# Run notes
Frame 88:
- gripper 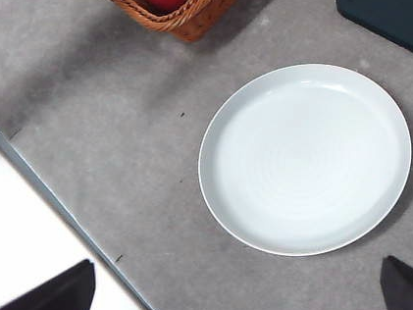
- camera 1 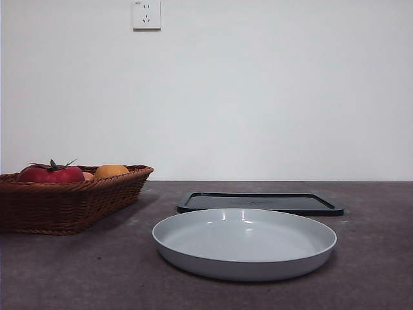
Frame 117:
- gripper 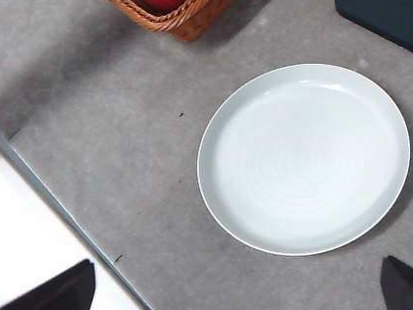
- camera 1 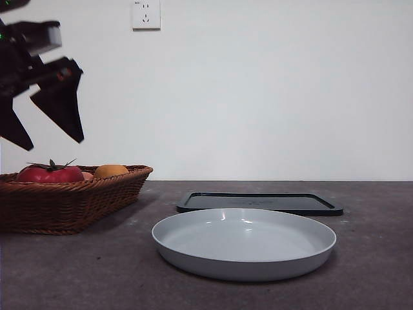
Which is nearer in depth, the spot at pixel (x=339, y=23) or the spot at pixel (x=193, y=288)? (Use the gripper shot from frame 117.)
the spot at pixel (x=193, y=288)
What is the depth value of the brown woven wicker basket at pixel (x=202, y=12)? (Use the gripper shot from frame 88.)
473 millimeters
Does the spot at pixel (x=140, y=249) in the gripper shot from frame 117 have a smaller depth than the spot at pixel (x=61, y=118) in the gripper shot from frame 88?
yes
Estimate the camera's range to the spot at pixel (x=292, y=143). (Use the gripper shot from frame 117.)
403 millimeters
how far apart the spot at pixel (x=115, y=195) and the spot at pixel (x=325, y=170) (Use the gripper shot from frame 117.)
210 millimeters
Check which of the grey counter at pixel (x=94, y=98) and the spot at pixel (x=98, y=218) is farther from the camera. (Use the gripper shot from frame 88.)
the grey counter at pixel (x=94, y=98)
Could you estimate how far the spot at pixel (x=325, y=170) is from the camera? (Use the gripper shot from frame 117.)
381 millimeters
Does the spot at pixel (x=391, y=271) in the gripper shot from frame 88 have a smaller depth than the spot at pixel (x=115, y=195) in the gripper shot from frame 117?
yes
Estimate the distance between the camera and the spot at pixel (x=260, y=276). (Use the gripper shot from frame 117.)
364 millimeters
